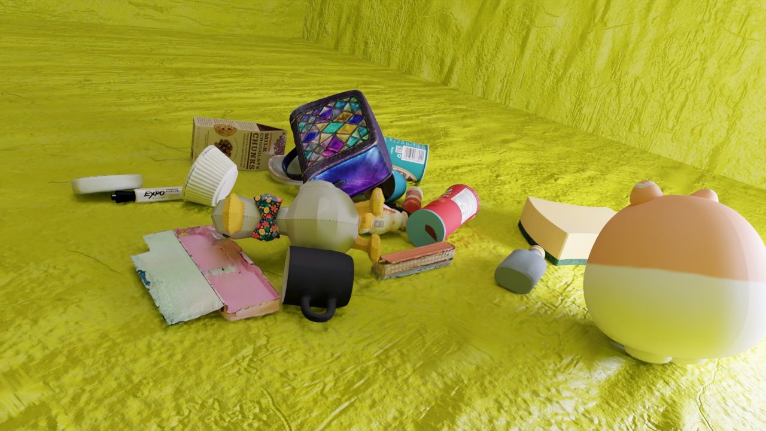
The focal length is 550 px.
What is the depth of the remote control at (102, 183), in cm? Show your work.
Edges: (71, 187), (142, 180)
Real span parallel to the image plane ≈ 12.7 cm
Span in pixels = √((142 - 71)² + (187 - 180)²) = 71 px
Depth = focal length × real span / span in pixels = 550 × 12.7 / 71 = 98.4 cm
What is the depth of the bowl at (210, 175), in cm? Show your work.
Edges: (215, 146), (189, 201)
Real span parallel to the image plane ≈ 11.5 cm
Span in pixels = √((215 - 189)² + (201 - 146)²) = 61 px
Depth = focal length × real span / span in pixels = 550 × 11.5 / 61 = 103.7 cm
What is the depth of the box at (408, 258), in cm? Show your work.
Edges: (371, 270), (455, 251)
Real span parallel to the image plane ≈ 15.4 cm
Span in pixels = √((455 - 371)² + (270 - 251)²) = 86 px
Depth = focal length × real span / span in pixels = 550 × 15.4 / 86 = 98.5 cm
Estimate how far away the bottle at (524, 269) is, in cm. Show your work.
Edges: (495, 269), (546, 269)
Real span parallel to the image plane ≈ 9.7 cm
Span in pixels = 546 - 495 = 51 px
Depth = focal length × real span / span in pixels = 550 × 9.7 / 51 = 104.6 cm
